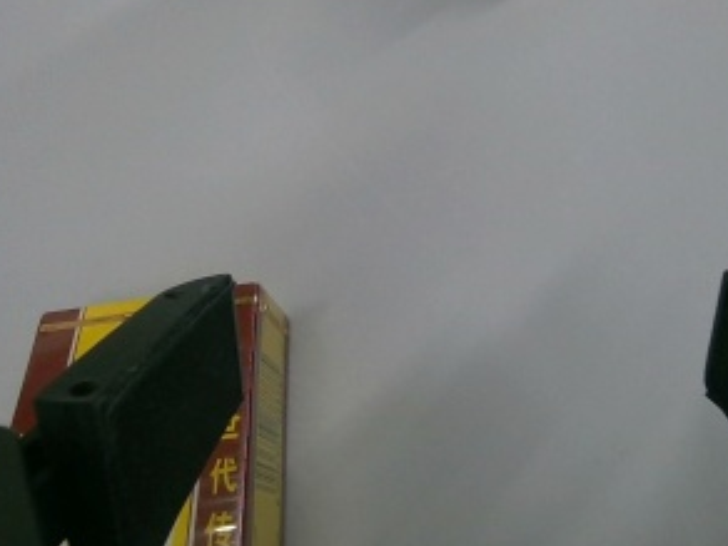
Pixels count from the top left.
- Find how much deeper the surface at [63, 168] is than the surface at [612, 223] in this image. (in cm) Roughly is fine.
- Roughly 6 cm farther from the camera.
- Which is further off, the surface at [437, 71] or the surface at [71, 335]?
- The surface at [437, 71], it's more distant.
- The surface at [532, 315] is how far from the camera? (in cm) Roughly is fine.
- Looks like 14 cm.
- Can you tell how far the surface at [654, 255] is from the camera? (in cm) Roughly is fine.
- About 15 cm.
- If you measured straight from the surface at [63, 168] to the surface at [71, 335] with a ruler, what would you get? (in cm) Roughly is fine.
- Looks like 9 cm.
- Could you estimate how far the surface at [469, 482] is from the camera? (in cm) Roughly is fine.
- It's roughly 13 cm from the lens.
